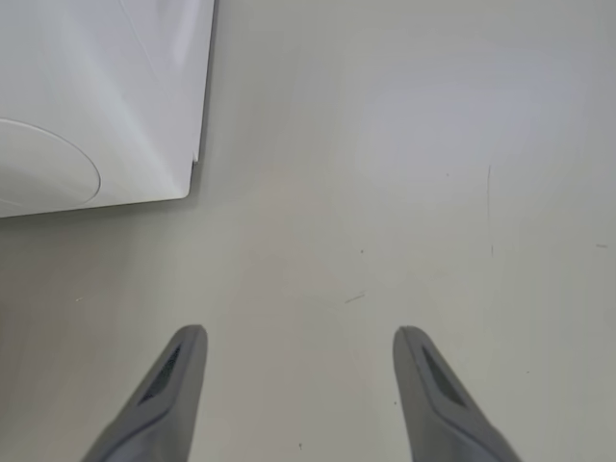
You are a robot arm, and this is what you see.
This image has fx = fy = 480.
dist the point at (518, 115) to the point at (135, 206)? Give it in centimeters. about 32.4 cm
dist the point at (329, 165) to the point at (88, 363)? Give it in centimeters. about 24.2 cm
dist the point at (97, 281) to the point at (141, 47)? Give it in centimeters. about 17.9 cm
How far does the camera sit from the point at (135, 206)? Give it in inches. about 15.7 in
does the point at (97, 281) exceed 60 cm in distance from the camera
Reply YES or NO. NO
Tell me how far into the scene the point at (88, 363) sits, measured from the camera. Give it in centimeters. about 33.2 cm
